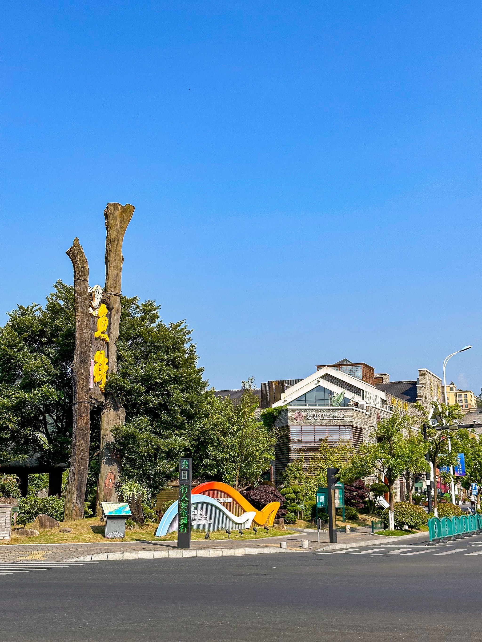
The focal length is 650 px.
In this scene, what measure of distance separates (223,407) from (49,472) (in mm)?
10463

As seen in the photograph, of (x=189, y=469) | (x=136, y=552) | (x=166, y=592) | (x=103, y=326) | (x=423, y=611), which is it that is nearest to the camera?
(x=423, y=611)

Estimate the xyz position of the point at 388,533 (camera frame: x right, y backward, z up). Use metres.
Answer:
(7.58, -33.47, -10.89)

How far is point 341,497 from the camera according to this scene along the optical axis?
1141 inches

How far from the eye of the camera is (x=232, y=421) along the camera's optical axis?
38000 millimetres

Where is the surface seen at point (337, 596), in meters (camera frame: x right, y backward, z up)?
(1.74, -11.79, -4.97)

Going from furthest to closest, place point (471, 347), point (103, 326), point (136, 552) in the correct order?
1. point (471, 347)
2. point (103, 326)
3. point (136, 552)

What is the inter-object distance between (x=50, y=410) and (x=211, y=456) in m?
9.23

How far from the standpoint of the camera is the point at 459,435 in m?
48.4

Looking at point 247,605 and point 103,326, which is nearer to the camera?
point 247,605

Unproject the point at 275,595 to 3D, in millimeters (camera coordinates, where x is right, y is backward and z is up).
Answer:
(635, -11859, -4992)

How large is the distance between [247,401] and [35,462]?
41.7 ft

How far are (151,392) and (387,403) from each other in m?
35.4

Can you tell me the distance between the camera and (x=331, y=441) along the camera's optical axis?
47781 millimetres

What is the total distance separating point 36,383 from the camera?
31.2m

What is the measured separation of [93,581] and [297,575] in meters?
4.88

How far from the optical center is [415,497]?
5762cm

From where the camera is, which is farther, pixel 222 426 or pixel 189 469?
pixel 222 426

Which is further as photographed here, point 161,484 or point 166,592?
point 161,484

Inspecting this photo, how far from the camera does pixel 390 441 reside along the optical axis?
38375 millimetres

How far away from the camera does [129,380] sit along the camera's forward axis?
3095 cm

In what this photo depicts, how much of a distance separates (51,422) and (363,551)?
16.9 meters

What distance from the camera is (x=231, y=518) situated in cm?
3186
